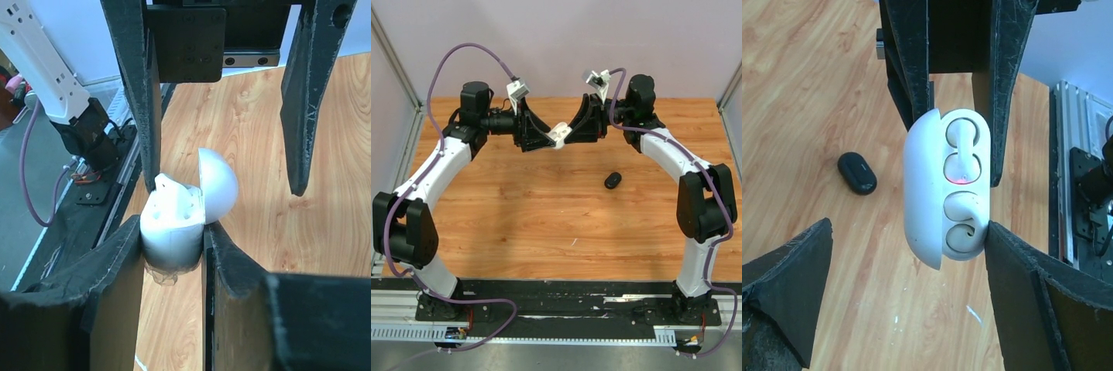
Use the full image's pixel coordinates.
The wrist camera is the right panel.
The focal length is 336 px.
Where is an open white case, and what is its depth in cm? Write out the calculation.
Pixel: (923, 193)
Edges: (947, 113), (947, 256)
Apparent size = 256 - 113 = 143 px
True size: about 5.9 cm
Distance from the camera = focal length * true size / apparent size = 336 * 5.9 / 143 = 13.9 cm
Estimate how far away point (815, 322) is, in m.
0.120
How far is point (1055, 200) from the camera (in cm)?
59.2
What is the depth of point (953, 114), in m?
0.135
